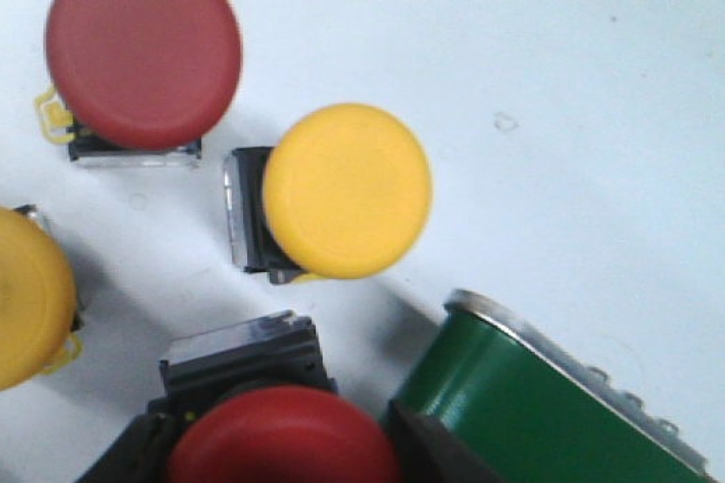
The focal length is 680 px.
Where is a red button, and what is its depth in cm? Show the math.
Position in the image: (145, 70)
Endpoints: (50, 74), (238, 74)
Apparent span = 238 - 50 = 188 px
Real span ≈ 3.6 cm
Depth = focal length × real span / apparent span = 680 × 3.6 / 188 = 13.0 cm
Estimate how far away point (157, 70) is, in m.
0.136
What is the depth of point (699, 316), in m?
0.266
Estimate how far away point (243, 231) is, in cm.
19.4
